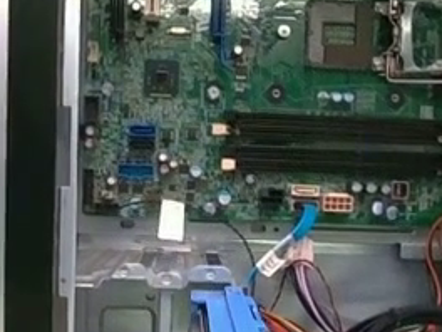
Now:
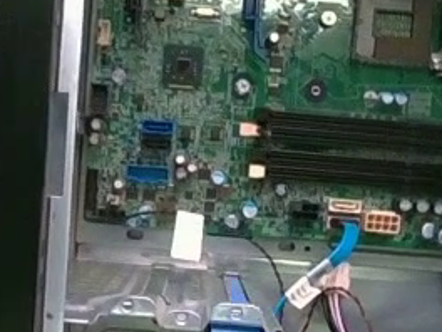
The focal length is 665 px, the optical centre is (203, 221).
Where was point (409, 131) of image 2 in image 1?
[357, 124]
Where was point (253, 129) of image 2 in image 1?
[224, 129]
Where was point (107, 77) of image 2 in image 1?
[98, 90]
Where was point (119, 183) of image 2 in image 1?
[112, 180]
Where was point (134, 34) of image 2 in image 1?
[119, 52]
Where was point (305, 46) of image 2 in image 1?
[265, 55]
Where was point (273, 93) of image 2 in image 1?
[240, 96]
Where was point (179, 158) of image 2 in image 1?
[162, 156]
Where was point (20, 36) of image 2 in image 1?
[32, 66]
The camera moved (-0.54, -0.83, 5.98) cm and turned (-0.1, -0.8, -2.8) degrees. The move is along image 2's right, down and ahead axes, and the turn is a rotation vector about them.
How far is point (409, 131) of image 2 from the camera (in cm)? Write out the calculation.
Match in image 1: (357, 124)
Lens distortion: small
Without the rotation = (357, 124) rotated by (0.1, 0.8, 2.8) degrees = (371, 130)
Shift in x = 371 − 409 = -38 px
Pixels from centre = 371 − 203 = 168 px
Depth = (focal length × move right − pixels from centre × move ahead) ÷ shift = (665 × (-0.54) − 168 × 5.98) ÷ (-38) = (-359.1 − 1004.64) ÷ (-38) = -1363.74 ÷ (-38) = 35.9 cm
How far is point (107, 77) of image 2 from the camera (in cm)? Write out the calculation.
Match in image 1: (98, 90)
Lens distortion: small
Without the rotation = (98, 90) rotated by (0.1, 0.8, 2.8) degrees = (114, 84)
Shift in x = 114 − 107 = 7 px, too small to triangulate
Depth by eye ≈ 35.6 cm
